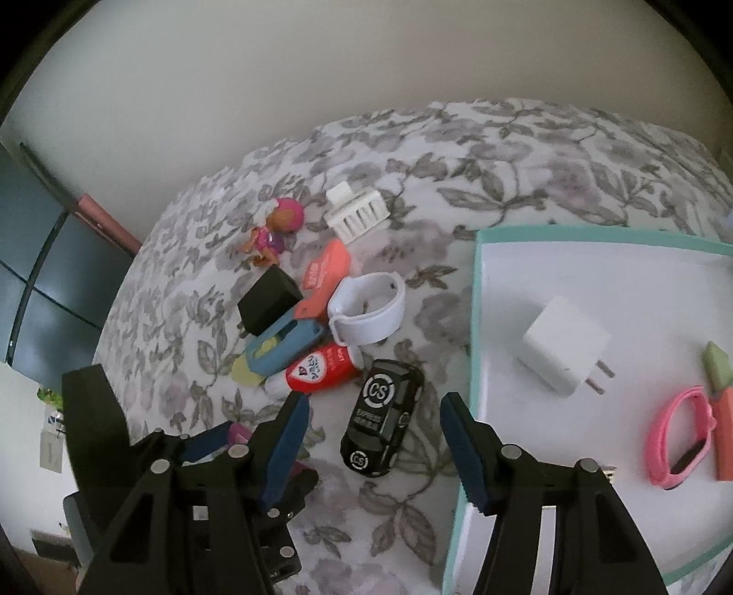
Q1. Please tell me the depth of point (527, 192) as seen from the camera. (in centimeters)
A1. approximately 19.5 centimeters

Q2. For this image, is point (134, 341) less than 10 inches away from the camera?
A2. no

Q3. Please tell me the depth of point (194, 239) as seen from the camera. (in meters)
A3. approximately 0.405 meters

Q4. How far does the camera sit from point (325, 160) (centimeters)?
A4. approximately 33.6 centimeters

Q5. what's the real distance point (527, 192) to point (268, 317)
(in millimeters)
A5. approximately 241 millimeters

